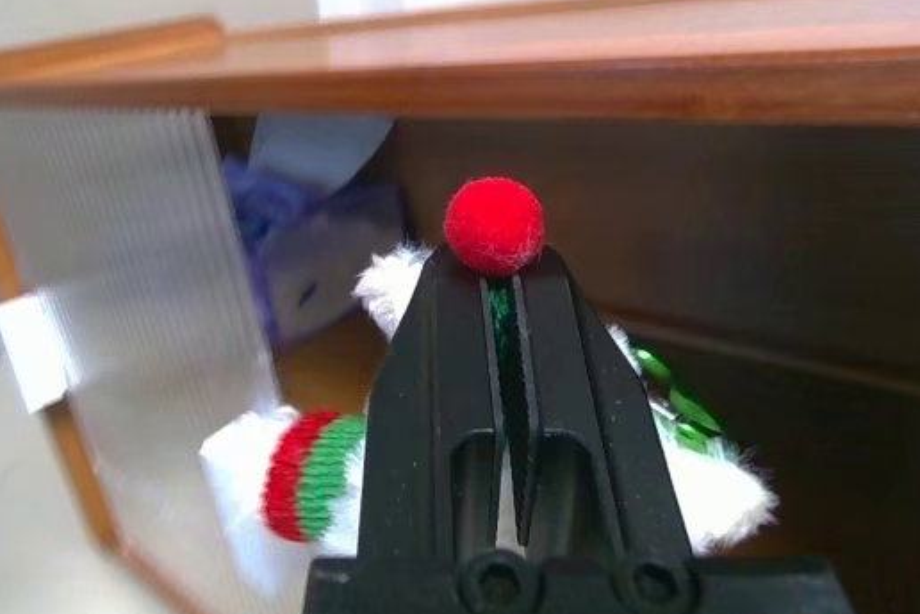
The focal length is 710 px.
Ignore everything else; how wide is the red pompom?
Approximately 1.3 cm.
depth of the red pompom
I'd estimate 8.9 cm.
